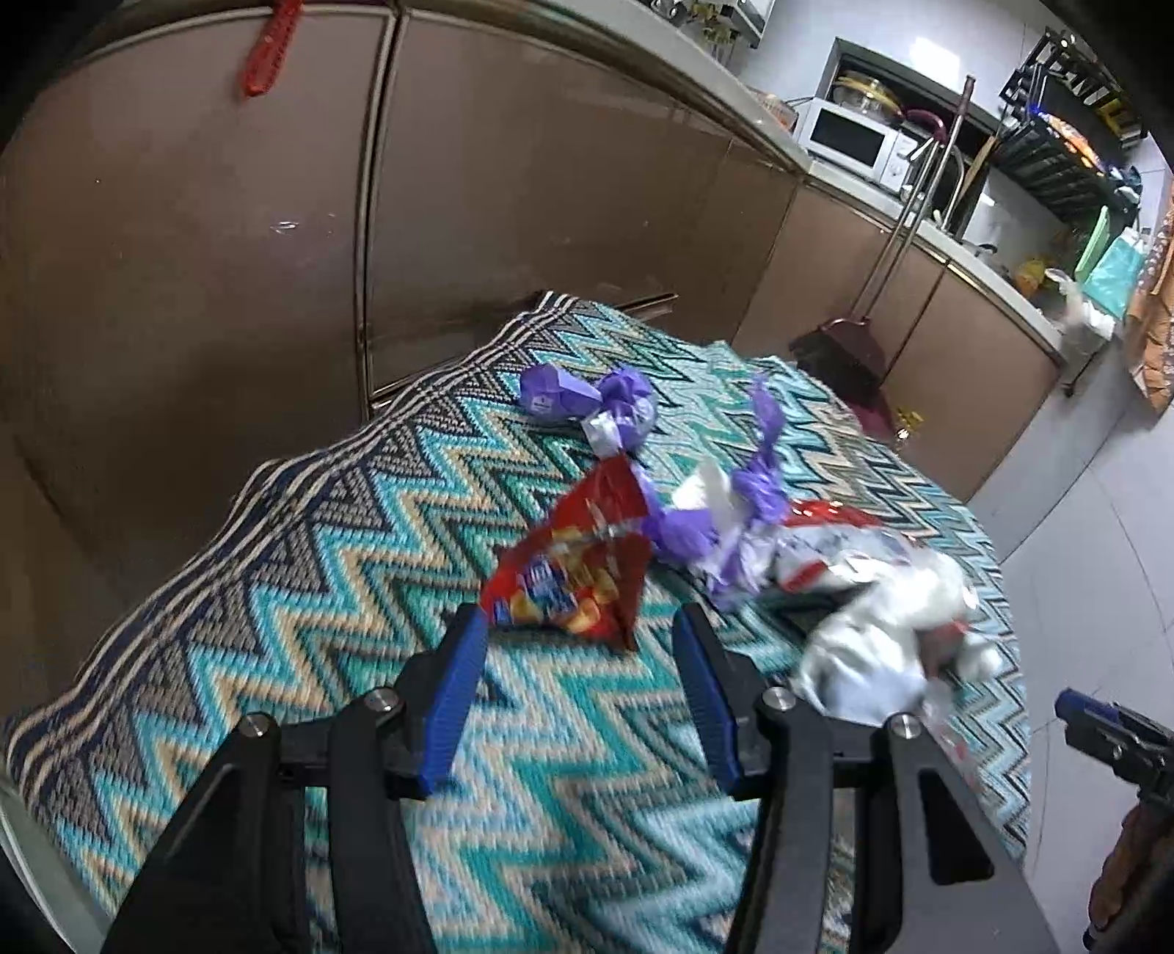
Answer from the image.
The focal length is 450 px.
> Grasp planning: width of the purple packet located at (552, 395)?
0.052 meters
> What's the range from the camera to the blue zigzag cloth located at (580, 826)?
0.138 meters
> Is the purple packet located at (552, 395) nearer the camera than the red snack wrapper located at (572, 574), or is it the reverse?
the red snack wrapper
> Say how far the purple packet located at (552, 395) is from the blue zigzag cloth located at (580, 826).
0.236 meters
